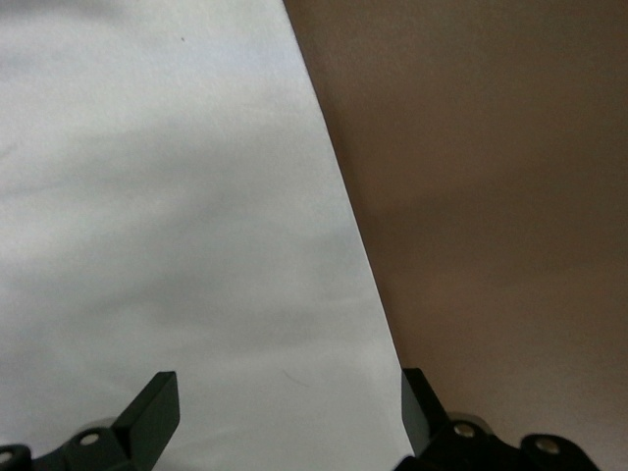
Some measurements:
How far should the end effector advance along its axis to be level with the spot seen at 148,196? Something like 4.6cm.
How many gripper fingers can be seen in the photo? There are two gripper fingers.
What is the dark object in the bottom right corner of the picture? A gripper finger
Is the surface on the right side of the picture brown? Yes, it's brown.
